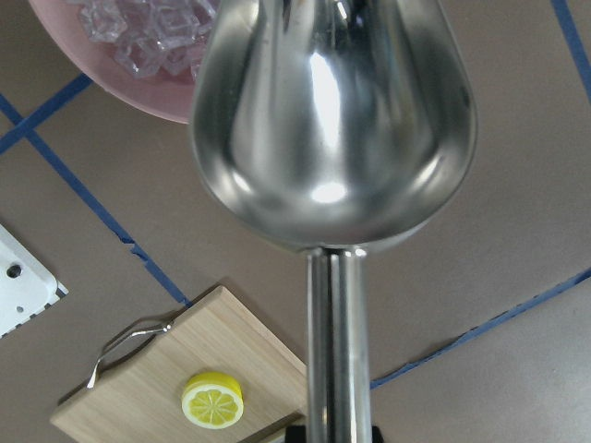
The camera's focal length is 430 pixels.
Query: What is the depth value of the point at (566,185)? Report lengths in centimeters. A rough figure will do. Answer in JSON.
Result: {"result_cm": 38}
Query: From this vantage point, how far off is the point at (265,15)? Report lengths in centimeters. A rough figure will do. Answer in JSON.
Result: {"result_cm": 11}
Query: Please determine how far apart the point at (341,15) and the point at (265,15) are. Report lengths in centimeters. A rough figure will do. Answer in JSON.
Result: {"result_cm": 2}
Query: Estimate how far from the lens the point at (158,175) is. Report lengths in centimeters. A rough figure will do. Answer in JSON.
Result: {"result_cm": 36}
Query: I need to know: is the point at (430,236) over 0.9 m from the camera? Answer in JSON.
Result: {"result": false}
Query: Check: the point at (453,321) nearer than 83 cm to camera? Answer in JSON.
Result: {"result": true}
